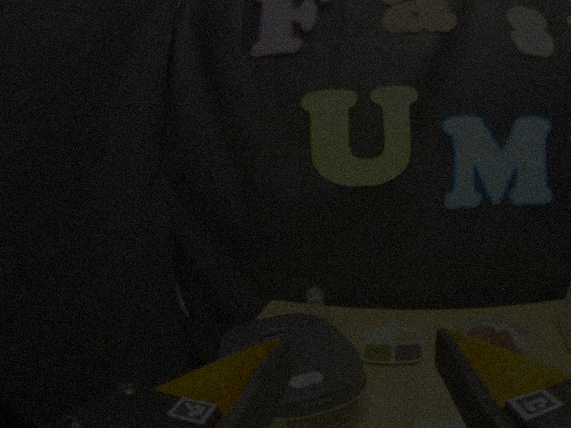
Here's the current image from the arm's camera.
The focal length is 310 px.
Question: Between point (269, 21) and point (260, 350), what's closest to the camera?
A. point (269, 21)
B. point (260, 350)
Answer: B

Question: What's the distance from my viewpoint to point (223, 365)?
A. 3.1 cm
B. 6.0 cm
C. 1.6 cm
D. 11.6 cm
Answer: D

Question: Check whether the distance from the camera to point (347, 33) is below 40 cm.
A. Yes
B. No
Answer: B

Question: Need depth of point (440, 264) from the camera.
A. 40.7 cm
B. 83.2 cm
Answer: B

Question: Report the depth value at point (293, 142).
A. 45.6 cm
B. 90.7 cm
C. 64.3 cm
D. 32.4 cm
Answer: B

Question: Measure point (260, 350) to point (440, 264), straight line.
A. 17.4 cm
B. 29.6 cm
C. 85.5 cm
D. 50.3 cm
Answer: C

